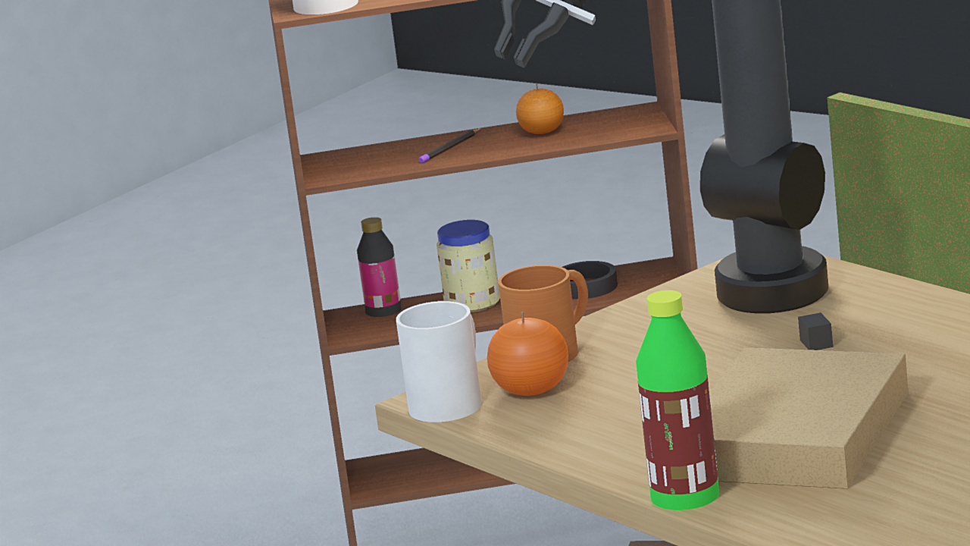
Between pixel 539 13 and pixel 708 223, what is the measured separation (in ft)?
3.80

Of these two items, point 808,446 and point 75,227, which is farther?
point 75,227

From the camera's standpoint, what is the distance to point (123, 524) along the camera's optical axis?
16.220ft

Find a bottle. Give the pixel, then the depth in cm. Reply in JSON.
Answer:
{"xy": [676, 409], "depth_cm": 257.9}

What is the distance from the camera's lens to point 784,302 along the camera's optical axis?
118.89 inches

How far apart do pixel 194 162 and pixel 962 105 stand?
5.722ft

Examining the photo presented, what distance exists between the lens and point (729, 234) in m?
5.92

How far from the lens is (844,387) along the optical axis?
2.72 meters

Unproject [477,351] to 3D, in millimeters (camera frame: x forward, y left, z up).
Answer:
(5487, 13, -145)

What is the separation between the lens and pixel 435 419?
2.86 m

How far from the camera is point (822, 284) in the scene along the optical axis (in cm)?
304.3

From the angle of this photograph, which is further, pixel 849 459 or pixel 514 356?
pixel 514 356

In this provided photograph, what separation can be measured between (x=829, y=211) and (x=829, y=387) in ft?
10.77

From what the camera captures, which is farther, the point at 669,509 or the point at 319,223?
the point at 319,223

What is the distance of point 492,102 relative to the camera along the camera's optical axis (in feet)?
22.83

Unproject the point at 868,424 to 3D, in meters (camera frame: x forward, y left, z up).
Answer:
(2.670, -0.345, -0.136)

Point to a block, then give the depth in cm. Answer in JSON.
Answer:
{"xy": [815, 331], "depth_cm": 291.4}

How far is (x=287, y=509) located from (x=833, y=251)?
137.4 centimetres

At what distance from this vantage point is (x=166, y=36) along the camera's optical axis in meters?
6.68
